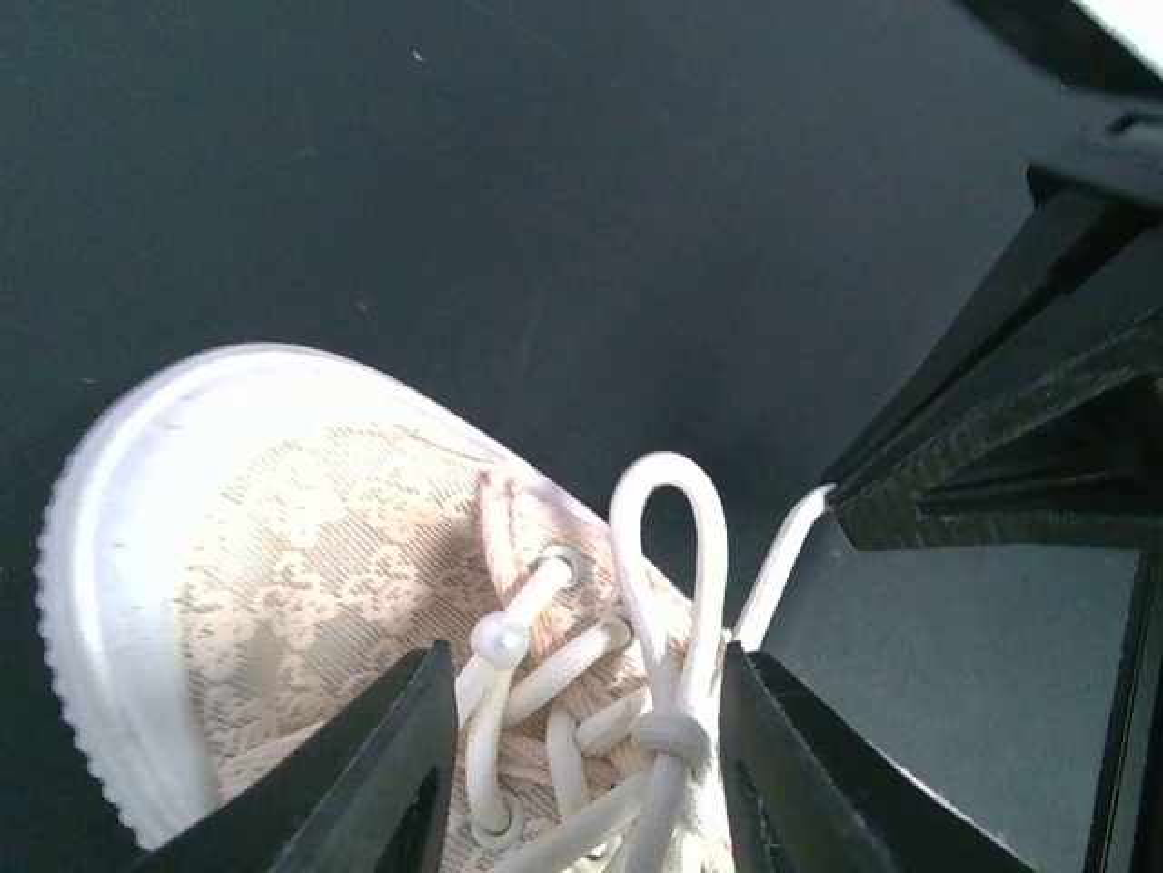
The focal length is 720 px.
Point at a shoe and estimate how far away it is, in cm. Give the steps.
Pixel: (273, 522)
Edge pixels: (38, 601), (719, 614)
Apparent span = √((719 - 38)² + (614 - 601)²) = 681 px
Real span ≈ 11.3 cm
Distance = focal length × real span / apparent span = 720 × 11.3 / 681 = 11.9 cm
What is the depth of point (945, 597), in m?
0.22
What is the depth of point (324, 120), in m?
0.22
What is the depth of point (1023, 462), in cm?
15.0
